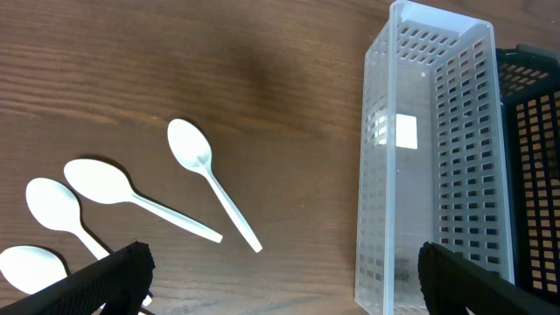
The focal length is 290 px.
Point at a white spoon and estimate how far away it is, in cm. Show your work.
Pixel: (189, 144)
Edge pixels: (173, 120), (254, 250)
Size in the image = sqrt((254 - 173)^2 + (250 - 120)^2) = 153 px
Actual size: about 17.0 cm
Distance = focal length * actual size / size in the image = 290 * 17.0 / 153 = 32.2 cm
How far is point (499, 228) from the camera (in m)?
0.28
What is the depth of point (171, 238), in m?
0.30
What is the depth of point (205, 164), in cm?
31.3
